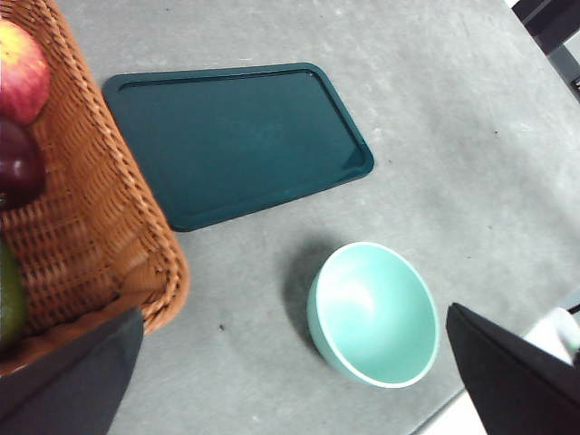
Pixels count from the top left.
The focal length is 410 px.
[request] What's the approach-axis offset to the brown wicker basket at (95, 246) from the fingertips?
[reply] 6.8 in
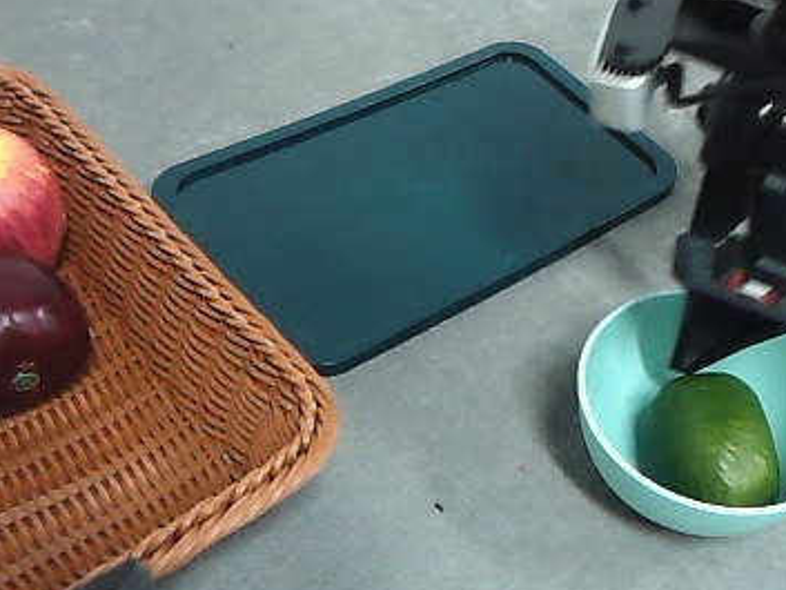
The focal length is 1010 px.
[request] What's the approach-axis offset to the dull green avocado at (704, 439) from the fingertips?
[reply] 11.4 in
